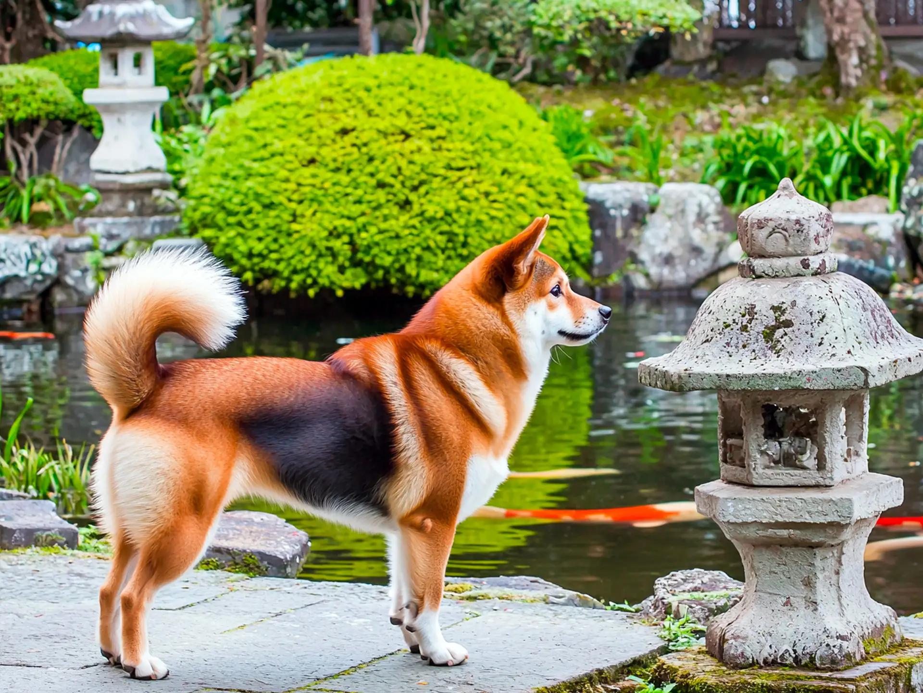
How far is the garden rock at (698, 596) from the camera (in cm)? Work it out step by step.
Edge pixels: (654, 587), (742, 597)
True size ≈ 28.8 cm
Size in pixels = √((742 - 654)² + (597 - 587)²) = 89 px
Focal length ≈ 1320 px
Depth = focal length · true size / size in pixels = 1320 · 28.8 / 89 = 427.1 cm
